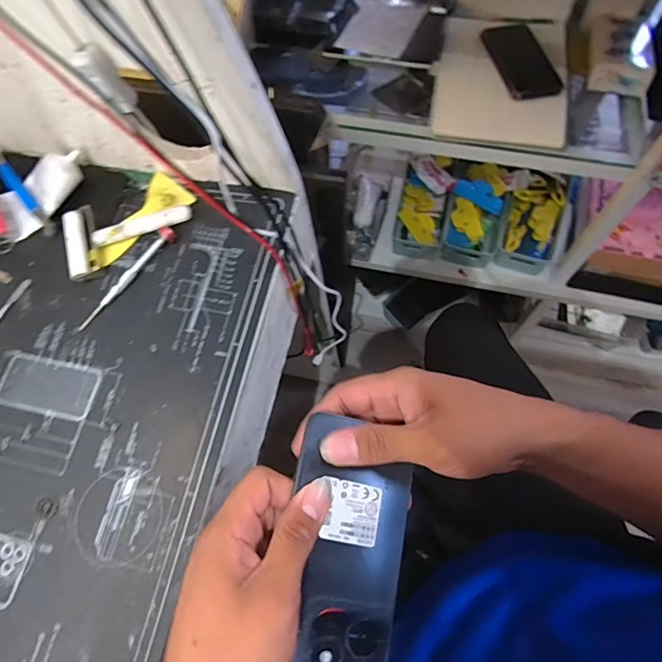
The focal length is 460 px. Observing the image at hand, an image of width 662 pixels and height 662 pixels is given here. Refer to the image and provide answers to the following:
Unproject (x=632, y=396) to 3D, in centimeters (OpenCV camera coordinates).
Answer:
(73.7, 15.9, 113.6)

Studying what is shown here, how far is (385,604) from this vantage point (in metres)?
0.28

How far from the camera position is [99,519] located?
1.217ft

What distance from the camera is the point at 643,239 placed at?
0.89 m

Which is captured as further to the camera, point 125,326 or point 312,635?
point 125,326

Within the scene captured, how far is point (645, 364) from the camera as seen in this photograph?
113.8 cm

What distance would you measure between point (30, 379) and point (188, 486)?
18.1 centimetres

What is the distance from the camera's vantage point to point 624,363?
1149 millimetres

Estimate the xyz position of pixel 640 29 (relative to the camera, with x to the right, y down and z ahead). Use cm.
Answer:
(48.6, -47.3, 72.9)

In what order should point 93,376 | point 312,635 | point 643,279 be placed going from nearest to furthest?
point 312,635 < point 93,376 < point 643,279

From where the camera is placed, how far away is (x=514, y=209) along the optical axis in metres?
0.96

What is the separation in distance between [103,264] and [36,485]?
8.11 inches

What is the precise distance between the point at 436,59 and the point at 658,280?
599mm

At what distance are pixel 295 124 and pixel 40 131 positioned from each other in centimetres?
28.9

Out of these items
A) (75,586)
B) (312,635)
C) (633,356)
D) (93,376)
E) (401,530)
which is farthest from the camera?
(633,356)

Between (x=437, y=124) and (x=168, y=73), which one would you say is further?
(x=437, y=124)

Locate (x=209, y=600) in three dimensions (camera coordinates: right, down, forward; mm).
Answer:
(-60, 134, 232)

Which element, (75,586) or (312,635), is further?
(75,586)

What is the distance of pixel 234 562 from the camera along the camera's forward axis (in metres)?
0.25

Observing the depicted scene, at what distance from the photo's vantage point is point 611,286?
3.006 ft

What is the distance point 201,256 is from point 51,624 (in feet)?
1.05

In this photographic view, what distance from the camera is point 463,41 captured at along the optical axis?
0.71m

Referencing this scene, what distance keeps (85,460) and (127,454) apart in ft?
0.12
